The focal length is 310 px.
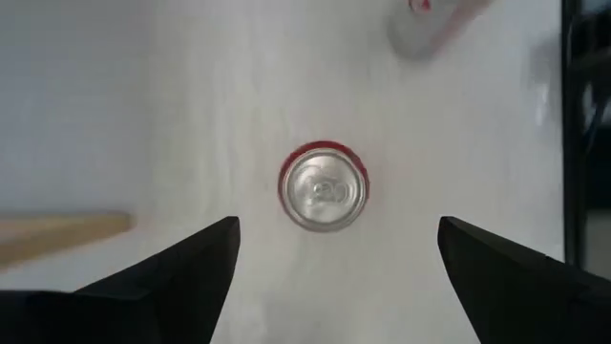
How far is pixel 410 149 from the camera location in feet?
1.062

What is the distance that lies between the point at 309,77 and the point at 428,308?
0.899 feet

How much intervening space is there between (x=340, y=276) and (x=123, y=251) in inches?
9.29

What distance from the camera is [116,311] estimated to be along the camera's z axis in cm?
4.8

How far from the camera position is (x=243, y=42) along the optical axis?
32.7 cm

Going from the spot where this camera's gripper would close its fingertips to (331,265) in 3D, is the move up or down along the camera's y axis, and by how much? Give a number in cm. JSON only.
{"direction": "down", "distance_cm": 7.7}

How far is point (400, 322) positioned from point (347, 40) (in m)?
0.304

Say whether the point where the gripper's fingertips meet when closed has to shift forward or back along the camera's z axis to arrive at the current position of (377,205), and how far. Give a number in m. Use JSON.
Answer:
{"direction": "forward", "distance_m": 0.216}

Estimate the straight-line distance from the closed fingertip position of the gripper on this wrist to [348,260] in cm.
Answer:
23.1

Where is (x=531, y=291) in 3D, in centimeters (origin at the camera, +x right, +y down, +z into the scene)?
(4.9, 2.5, 6.6)

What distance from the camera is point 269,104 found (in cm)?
32.7

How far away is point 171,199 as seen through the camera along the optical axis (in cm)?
33.1

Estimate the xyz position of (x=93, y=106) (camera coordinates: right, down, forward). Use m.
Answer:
(-0.233, -0.074, 0.331)

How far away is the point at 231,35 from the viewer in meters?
0.327

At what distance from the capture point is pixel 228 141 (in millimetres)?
328

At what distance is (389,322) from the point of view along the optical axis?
327 mm

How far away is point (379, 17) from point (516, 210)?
0.817ft

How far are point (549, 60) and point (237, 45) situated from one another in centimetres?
32.8

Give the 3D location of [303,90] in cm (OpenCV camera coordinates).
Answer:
(-0.5, -8.9, 32.6)

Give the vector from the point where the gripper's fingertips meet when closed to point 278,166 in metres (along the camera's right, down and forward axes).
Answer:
(-0.042, -0.028, 0.218)

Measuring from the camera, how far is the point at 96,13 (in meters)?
0.330

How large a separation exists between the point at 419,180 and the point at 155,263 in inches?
11.68
